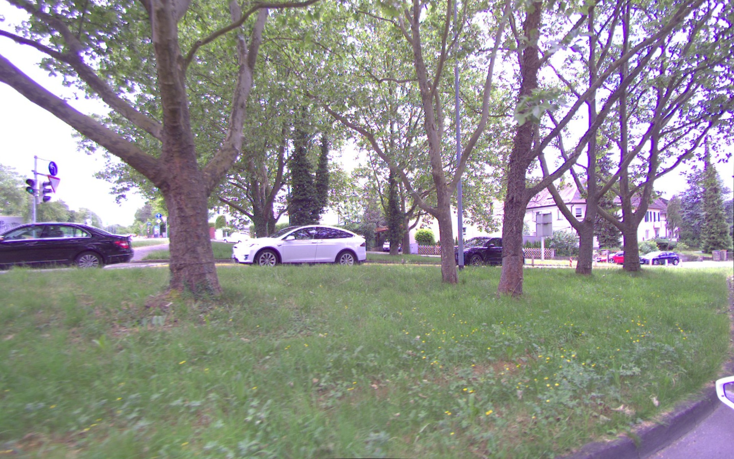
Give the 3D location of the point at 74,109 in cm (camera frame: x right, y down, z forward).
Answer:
(-414, -166, 527)

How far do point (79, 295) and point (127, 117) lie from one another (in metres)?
2.97

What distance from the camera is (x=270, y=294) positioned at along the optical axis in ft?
22.7

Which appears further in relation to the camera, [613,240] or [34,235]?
[613,240]

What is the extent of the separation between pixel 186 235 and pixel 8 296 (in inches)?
103

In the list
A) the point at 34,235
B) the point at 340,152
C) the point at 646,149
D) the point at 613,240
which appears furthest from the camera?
the point at 613,240

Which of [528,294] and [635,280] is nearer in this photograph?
[528,294]

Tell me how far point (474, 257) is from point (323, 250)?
7568mm

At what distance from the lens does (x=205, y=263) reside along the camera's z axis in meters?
6.17

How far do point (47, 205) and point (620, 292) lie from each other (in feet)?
298

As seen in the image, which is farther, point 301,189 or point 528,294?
point 301,189

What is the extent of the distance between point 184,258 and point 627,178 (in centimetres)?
1950

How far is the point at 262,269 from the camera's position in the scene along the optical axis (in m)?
9.88

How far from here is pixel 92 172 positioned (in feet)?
60.9

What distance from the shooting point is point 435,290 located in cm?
782

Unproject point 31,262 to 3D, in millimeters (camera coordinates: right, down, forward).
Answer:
(-7637, 661, 8493)

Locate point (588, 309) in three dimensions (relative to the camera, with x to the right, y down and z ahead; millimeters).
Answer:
(3687, 1252, 6340)

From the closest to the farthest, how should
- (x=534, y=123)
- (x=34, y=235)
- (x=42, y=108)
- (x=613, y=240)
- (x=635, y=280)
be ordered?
(x=534, y=123) → (x=42, y=108) → (x=34, y=235) → (x=635, y=280) → (x=613, y=240)

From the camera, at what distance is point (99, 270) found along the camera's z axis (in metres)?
8.27

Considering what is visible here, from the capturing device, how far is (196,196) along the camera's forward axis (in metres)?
6.23

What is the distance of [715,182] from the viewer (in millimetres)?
62136

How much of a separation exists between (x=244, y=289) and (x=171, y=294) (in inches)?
46.0

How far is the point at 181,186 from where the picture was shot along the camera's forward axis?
19.6 feet
